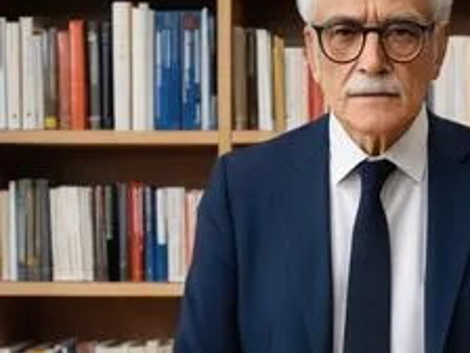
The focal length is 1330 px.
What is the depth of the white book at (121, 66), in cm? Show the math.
Edges: (120, 2), (122, 131)
True span ≈ 31.1 cm
Span in pixels = sqrt((122 - 120)^2 + (131 - 2)^2) = 129 px
Depth = focal length * true span / span in pixels = 1330 * 31.1 / 129 = 320.6 cm
